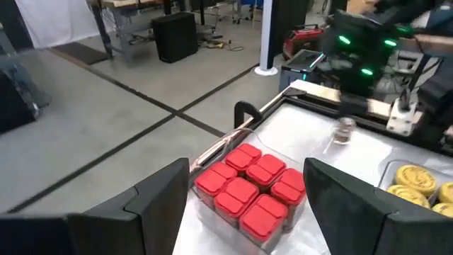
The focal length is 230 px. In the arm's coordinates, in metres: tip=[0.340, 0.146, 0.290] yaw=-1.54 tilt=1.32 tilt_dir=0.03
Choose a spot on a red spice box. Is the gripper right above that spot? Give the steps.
Red spice box: pixel (263, 218)
Spot straight below the gripper: below the image
Error right in the image ~ 0.032 m
Error up in the image ~ 0.113 m
Image right, in the arm's axes = (cos(yaw), sin(yaw)) = (cos(-1.54), sin(-1.54)) = (0.031, -1.000)
Image up, in the arm's axes = (-sin(yaw), cos(yaw)) = (1.000, 0.031)
Move = error right * image right + error up * image up = 0.032 * (0.031, -1.000) + 0.113 * (1.000, 0.031) = (0.114, -0.028) m
New position = tip + move = (0.340, 0.146) + (0.114, -0.028) = (0.454, 0.118) m
Distance to move = sqrt(0.114**2 + (-0.028)**2) = 0.117 m
Lined up (within 0.02 m)? 0.117 >= 0.02, so no
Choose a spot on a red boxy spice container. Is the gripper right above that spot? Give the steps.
Red boxy spice container: pixel (235, 198)
Spot straight below the gripper: below the image
Error right in the image ~ -0.006 m
Error up in the image ~ 0.148 m
Image right, in the arm's axes = (cos(yaw), sin(yaw)) = (cos(-1.54), sin(-1.54)) = (0.031, -1.000)
Image up, in the arm's axes = (-sin(yaw), cos(yaw)) = (1.000, 0.031)
Move = error right * image right + error up * image up = -0.006 * (0.031, -1.000) + 0.148 * (1.000, 0.031) = (0.148, 0.011) m
New position = tip + move = (0.340, 0.146) + (0.148, 0.011) = (0.488, 0.157) m
Distance to move = sqrt(0.148**2 + 0.011**2) = 0.148 m
Lined up (within 0.02 m)? 0.148 >= 0.02, so no
